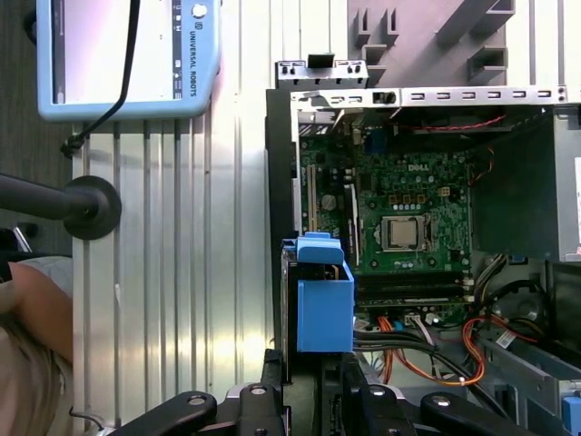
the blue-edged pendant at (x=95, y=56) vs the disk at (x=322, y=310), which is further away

The blue-edged pendant.

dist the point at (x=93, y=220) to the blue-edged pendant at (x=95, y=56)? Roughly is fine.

Approximately 21 cm.

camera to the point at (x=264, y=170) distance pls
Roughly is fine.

Approximately 47 cm.

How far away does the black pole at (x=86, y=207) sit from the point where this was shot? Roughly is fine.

Approximately 43 cm.

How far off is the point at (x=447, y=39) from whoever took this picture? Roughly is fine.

Approximately 47 cm.

